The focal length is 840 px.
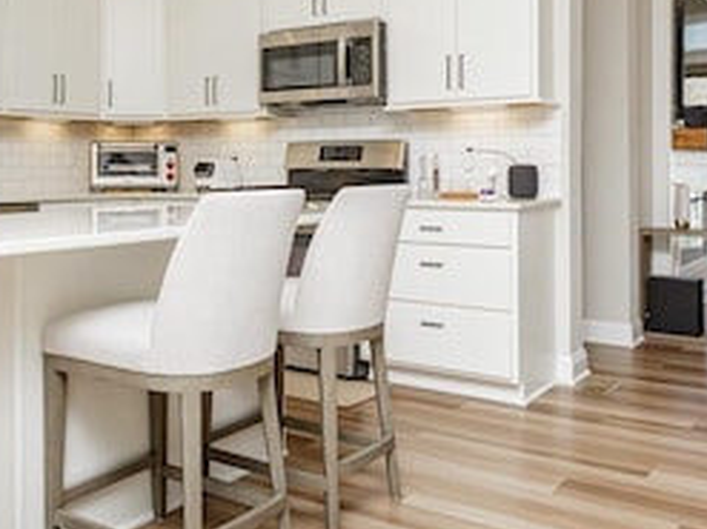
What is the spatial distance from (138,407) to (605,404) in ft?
8.03

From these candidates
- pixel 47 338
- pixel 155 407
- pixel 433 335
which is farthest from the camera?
pixel 433 335

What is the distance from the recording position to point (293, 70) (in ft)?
15.2

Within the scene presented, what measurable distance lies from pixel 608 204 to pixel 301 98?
195 centimetres

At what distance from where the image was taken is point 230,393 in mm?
2883

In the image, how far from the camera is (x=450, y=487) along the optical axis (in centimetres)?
303

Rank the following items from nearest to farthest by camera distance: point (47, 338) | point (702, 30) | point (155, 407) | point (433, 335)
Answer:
1. point (47, 338)
2. point (155, 407)
3. point (433, 335)
4. point (702, 30)

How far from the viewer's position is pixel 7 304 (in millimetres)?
2070

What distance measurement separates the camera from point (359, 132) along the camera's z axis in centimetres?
494

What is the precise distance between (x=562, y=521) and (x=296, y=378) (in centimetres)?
184

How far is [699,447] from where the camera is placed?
363 cm

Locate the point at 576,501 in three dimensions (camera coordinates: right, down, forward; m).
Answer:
(0.67, 0.73, 2.98)

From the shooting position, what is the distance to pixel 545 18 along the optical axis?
13.8ft

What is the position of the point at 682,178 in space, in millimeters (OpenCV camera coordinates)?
(2294, -667, 6626)

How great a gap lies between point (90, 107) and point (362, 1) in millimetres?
1816

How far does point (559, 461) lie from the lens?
11.0 feet

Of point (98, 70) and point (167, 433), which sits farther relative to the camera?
point (98, 70)

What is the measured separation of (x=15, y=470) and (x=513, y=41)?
3.05 m

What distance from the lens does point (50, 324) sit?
2.14 m

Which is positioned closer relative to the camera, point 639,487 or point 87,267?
point 87,267

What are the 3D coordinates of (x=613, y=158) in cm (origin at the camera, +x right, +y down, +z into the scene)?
(146, -65, 527)

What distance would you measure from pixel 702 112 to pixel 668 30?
1101 mm

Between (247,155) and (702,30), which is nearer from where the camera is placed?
(247,155)
